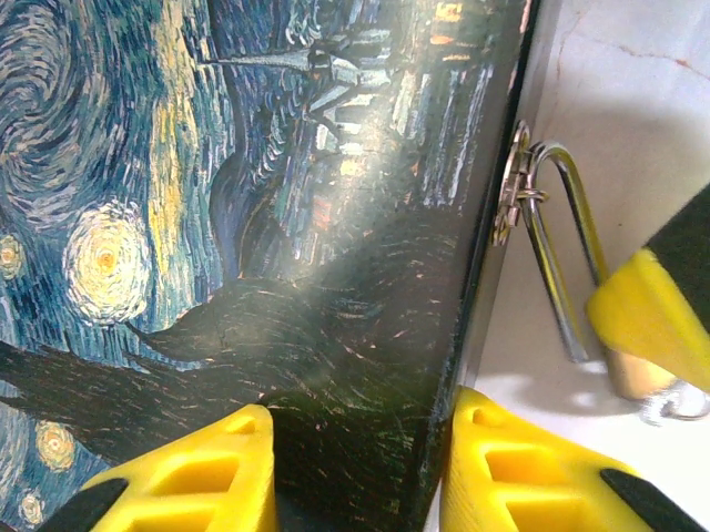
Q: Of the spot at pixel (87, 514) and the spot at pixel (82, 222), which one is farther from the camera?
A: the spot at pixel (82, 222)
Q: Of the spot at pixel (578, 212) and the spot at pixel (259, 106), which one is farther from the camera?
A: the spot at pixel (578, 212)
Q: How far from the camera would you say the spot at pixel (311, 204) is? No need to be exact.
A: 73 millimeters
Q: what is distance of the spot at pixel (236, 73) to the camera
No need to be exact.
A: 76 millimeters
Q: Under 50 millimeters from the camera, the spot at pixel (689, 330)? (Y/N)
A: N
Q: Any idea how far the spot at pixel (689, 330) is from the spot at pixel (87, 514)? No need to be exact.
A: 101 millimeters
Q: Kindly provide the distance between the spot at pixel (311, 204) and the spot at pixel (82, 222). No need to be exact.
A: 59 millimeters
